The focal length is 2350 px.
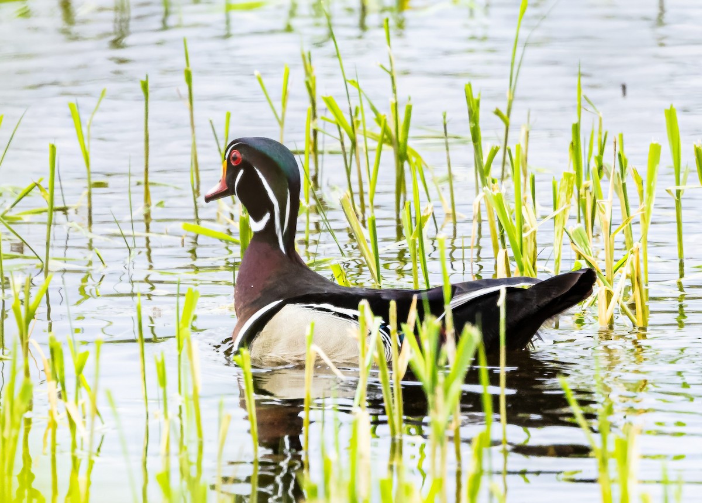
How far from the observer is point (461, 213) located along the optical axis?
60.6 ft

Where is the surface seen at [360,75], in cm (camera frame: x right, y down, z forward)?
(11, -198, 2642)

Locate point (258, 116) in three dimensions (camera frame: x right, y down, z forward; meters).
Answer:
(-0.93, -1.36, 23.80)

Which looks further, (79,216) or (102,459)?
(79,216)

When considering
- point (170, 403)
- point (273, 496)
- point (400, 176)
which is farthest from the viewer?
point (400, 176)

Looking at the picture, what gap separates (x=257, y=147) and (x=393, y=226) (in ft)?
13.8

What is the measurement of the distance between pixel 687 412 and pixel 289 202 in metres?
4.27

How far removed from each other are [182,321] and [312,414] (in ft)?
7.95

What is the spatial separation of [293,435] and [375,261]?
157 inches

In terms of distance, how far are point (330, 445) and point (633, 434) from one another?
2578 millimetres

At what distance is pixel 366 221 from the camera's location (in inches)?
701

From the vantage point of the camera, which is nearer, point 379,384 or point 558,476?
point 558,476

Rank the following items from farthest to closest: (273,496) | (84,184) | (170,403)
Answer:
1. (84,184)
2. (170,403)
3. (273,496)

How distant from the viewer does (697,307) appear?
1375 centimetres

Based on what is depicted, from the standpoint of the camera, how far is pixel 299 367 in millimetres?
12539

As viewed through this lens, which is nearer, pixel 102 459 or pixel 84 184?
pixel 102 459

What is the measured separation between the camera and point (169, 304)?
14.6 meters

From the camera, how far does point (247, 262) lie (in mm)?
13852

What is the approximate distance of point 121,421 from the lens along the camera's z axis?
10477 mm

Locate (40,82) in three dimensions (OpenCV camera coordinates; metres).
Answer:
(-3.49, -1.90, 26.36)

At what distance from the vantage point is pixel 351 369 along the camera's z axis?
12383 millimetres

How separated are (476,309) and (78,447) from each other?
269 cm

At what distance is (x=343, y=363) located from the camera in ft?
41.0
